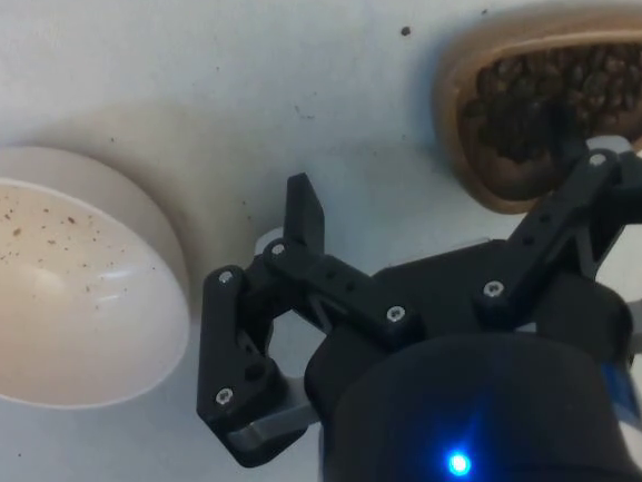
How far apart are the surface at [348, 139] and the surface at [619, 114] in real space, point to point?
4.0 in.
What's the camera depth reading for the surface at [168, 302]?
11.6 in.
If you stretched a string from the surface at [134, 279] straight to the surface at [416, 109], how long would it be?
6.0 in.
